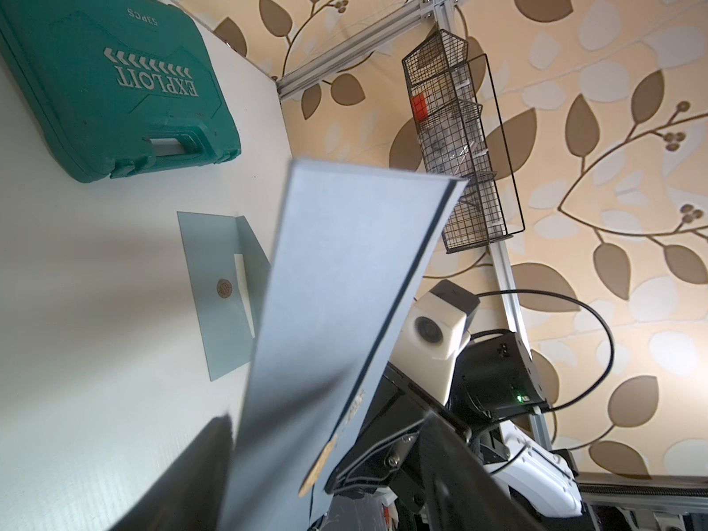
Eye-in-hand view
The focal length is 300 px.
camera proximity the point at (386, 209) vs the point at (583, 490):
the point at (386, 209)
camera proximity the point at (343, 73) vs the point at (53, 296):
the point at (53, 296)
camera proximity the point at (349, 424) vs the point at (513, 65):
the point at (349, 424)
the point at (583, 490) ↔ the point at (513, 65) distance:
83.7 cm
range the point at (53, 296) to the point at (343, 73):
74.7 cm
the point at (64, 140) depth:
24.3 cm
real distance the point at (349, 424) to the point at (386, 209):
11.8 cm
